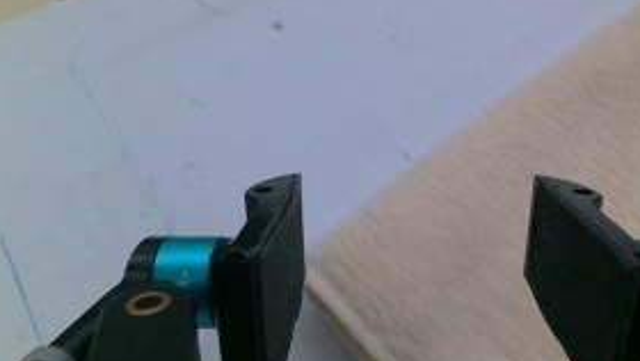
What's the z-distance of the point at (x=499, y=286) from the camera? approximately 0.16 metres
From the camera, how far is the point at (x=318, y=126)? approximately 0.21 metres
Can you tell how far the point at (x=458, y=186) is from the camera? approximately 0.18 metres
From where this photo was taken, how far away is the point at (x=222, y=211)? approximately 0.19 metres
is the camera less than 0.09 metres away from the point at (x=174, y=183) no
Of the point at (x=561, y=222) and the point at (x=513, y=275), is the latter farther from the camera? yes
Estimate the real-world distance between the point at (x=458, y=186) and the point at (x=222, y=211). approximately 0.09 metres
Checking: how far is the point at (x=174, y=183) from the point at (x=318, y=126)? approximately 0.06 metres
